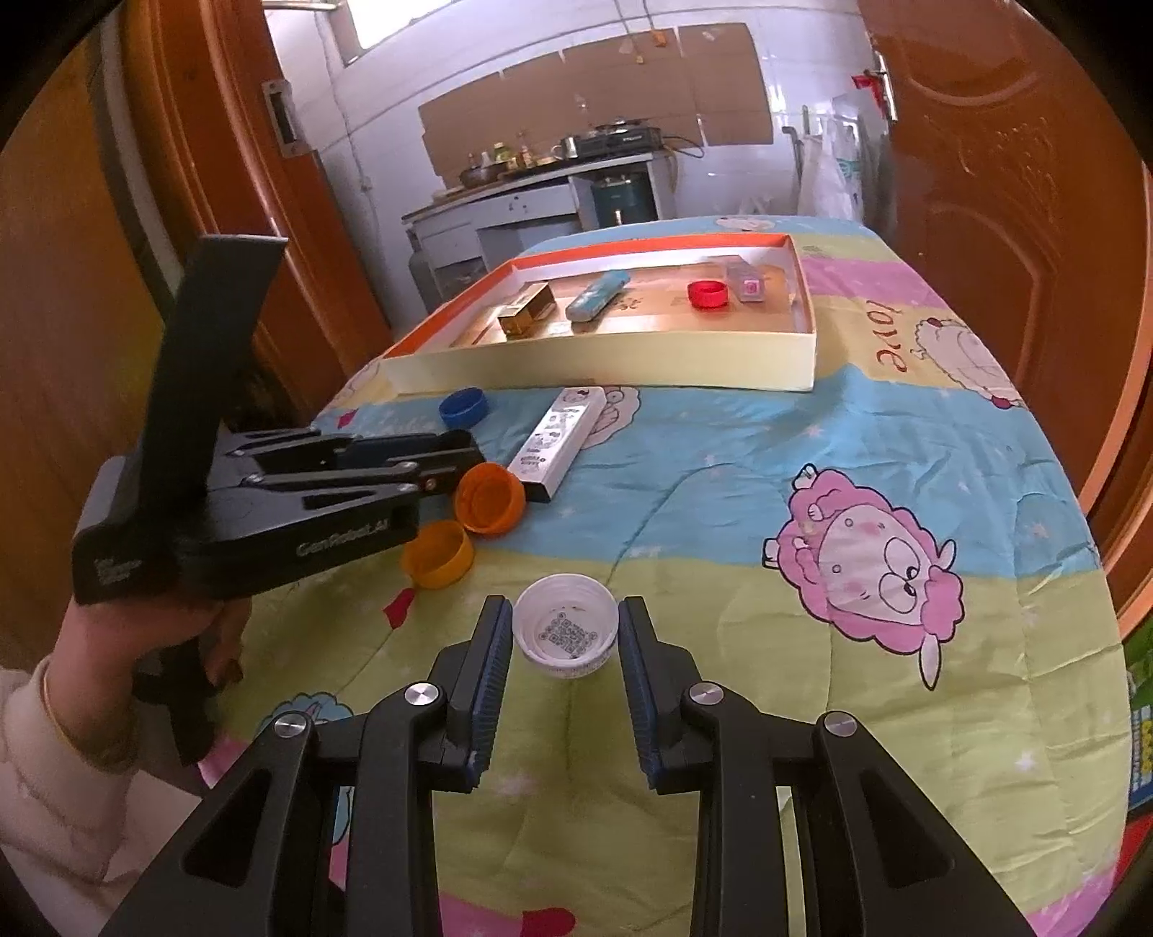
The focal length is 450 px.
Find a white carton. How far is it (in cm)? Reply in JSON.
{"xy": [558, 437], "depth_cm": 21.2}
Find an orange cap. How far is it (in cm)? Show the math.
Pixel: (490, 496)
Opposite edges: (474, 532), (506, 468)
Size in pixels = sqrt((506 - 474)**2 + (532 - 468)**2) = 72 px
True size ~ 3.0 cm
Depth = focal length * true size / size in pixels = 450 * 3.0 / 72 = 18.8 cm
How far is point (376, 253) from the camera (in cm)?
248.3
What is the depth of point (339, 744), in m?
0.062
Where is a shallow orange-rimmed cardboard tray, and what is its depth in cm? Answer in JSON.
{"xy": [650, 336], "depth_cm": 22.0}
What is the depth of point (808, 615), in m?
0.125
